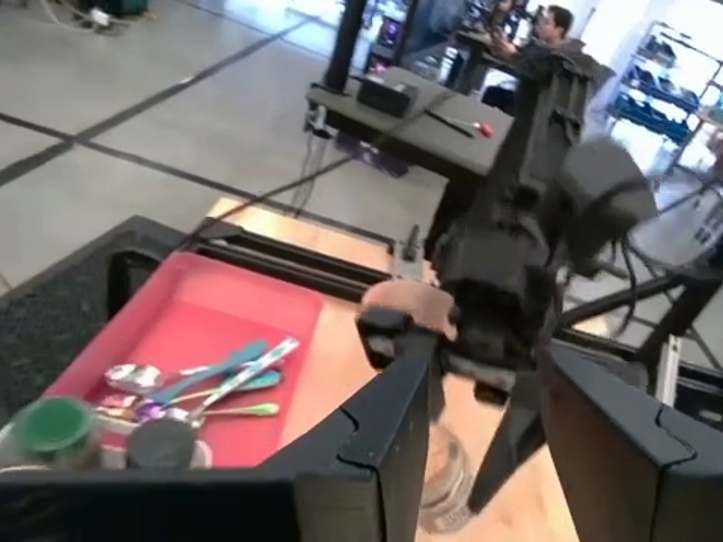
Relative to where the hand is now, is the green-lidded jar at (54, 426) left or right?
left
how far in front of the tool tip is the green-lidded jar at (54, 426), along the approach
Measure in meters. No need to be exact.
0.17 m
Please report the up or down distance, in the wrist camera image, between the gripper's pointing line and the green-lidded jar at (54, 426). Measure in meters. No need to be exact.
down by 0.15 m
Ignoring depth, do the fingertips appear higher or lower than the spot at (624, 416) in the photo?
higher
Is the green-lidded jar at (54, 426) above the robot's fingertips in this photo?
no
